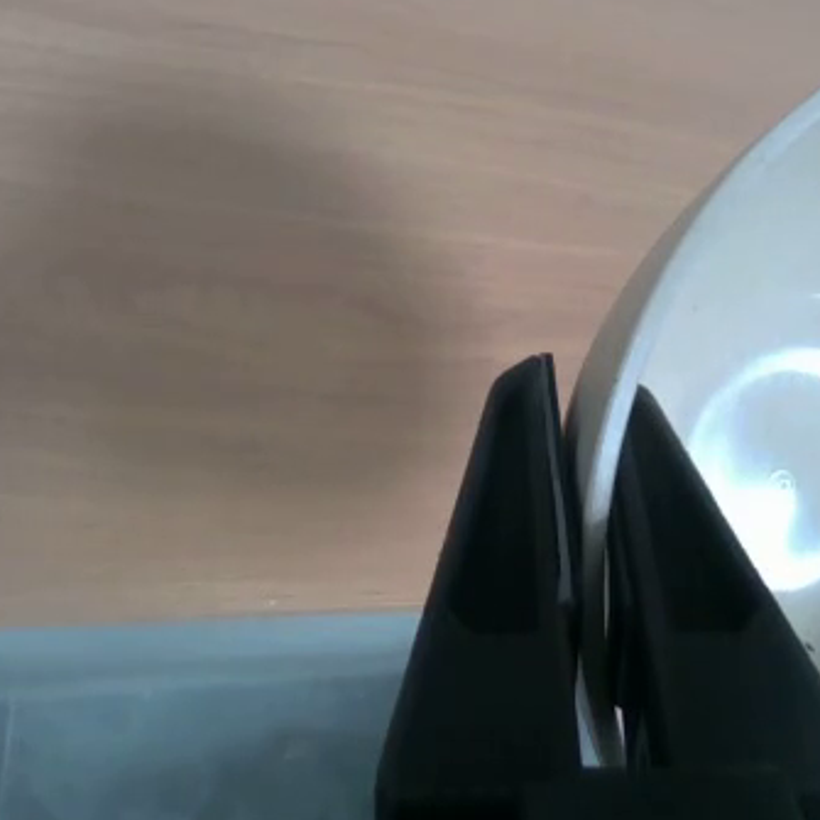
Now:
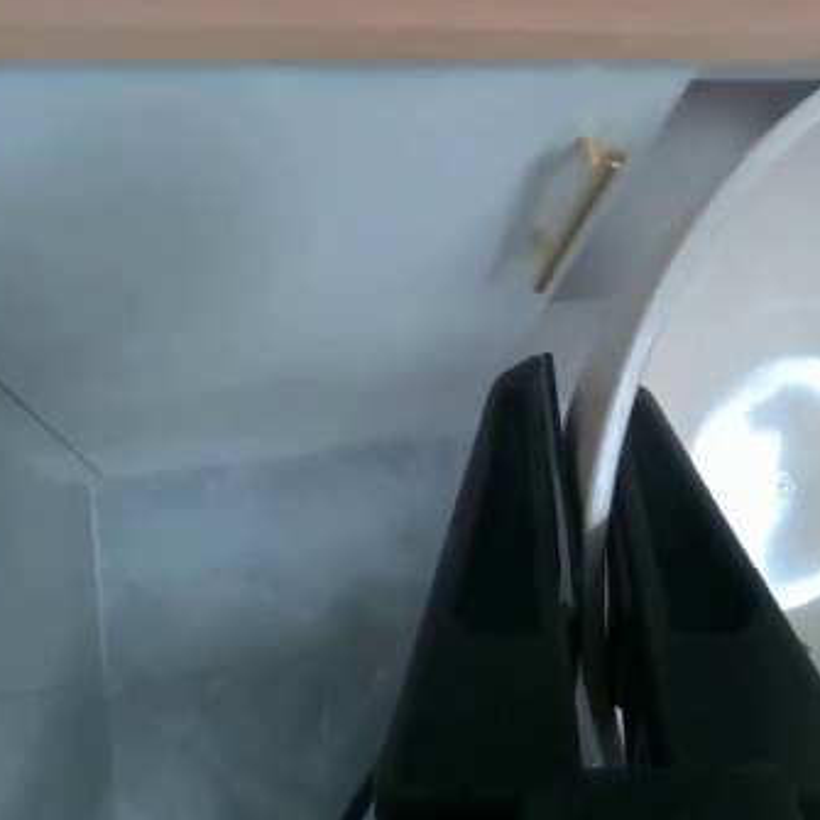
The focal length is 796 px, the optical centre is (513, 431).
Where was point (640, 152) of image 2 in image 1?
hidden
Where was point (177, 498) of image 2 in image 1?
[102, 716]
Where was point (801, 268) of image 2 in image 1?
moved
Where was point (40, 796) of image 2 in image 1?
out of view
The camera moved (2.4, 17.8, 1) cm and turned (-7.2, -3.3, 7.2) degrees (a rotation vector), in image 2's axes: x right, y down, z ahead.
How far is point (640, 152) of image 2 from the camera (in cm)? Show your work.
Match in image 1: hidden, so can't triangulate
Depth ≈ 40.8 cm
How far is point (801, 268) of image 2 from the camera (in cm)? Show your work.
Match in image 1: it moved, so can't triangulate
Depth ≈ 14.8 cm
